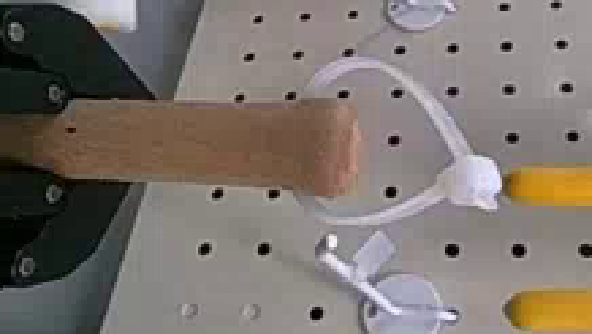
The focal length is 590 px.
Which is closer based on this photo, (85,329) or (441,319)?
(441,319)

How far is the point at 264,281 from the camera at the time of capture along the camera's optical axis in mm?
272

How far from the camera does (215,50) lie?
35.1cm

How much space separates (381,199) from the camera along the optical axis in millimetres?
276

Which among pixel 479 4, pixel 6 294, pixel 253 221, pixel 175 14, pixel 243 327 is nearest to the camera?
pixel 243 327

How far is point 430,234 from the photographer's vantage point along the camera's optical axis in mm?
261

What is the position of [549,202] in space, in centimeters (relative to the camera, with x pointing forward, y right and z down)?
(16.3, 7.4, 1.1)

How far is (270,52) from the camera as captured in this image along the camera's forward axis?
1.115 ft

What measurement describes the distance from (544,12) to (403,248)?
15.7 cm

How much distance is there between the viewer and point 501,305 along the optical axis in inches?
9.37

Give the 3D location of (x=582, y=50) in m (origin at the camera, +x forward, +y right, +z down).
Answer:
(0.285, 0.150, -0.061)

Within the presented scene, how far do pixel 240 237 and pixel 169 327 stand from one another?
49 millimetres

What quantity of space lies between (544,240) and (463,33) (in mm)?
126

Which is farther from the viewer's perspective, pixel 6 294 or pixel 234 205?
pixel 6 294

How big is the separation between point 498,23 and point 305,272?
0.17m

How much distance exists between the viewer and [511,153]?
0.27 metres

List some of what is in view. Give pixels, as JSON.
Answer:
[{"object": "handle", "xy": [156, 147]}]

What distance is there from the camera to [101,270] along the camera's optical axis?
333mm
